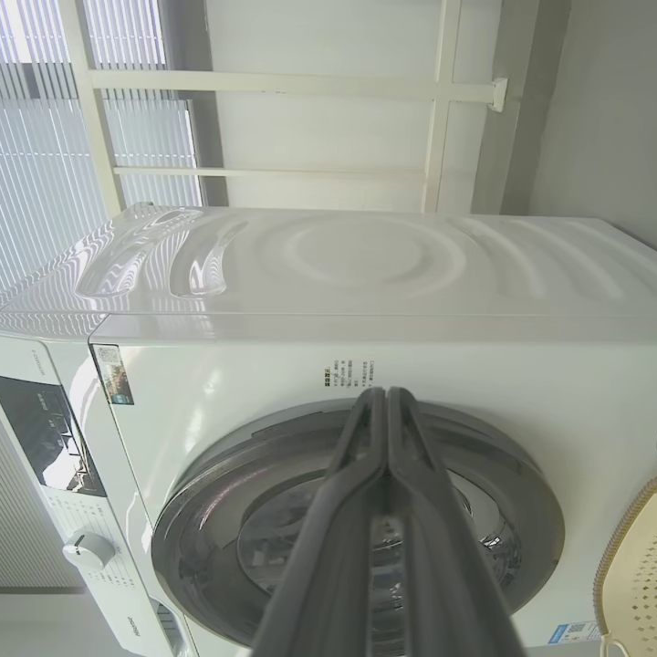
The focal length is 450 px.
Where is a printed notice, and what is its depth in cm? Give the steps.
Location: (349, 372)
Edge pixels: (323, 372), (375, 374)
Size in the image = sqrt((375 - 323)^2 + (374 - 372)^2) = 52 px
Physical size: about 4.9 cm
Depth = focal length * physical size / size in the image = 450 * 4.9 / 52 = 42.4 cm
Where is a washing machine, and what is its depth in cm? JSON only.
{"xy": [178, 357], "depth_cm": 41.0}
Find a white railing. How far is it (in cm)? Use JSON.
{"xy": [437, 89], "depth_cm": 114.1}
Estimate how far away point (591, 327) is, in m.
0.452
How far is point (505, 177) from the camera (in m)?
1.114
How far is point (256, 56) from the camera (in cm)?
110.6
